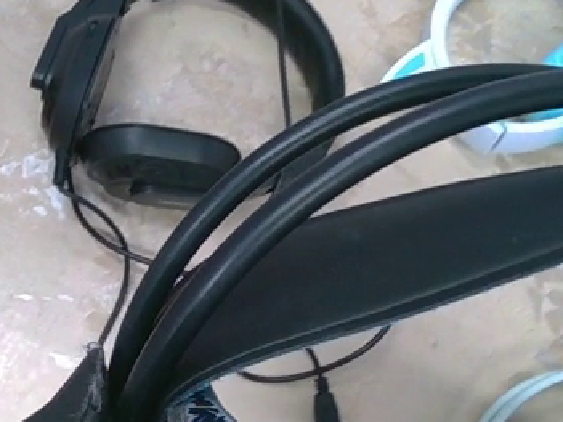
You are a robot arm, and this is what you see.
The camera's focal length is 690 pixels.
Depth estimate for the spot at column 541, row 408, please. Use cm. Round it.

45 centimetres

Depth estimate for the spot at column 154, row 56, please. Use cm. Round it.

45 centimetres

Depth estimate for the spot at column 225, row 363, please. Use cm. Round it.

11 centimetres

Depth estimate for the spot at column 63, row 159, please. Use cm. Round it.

36 centimetres

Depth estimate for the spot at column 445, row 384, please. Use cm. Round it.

44 centimetres

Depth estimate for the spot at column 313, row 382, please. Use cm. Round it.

41 centimetres

